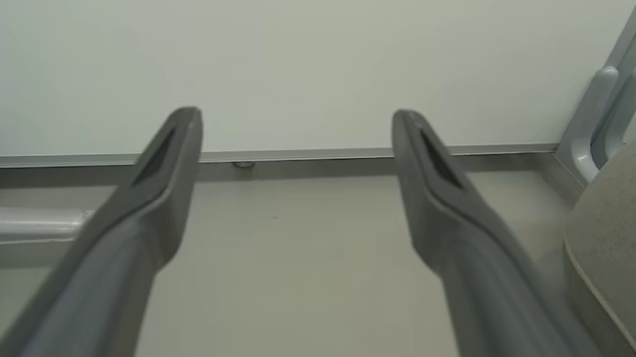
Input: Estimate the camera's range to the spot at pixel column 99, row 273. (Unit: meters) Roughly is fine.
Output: 0.07
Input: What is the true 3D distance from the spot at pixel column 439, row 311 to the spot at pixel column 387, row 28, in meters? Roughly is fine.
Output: 0.38
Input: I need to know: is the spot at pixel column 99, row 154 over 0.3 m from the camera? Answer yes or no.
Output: yes
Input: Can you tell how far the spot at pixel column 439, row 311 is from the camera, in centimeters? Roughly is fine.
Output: 67
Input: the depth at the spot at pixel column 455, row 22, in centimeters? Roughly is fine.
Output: 65
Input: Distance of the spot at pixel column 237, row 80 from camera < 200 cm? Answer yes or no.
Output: yes
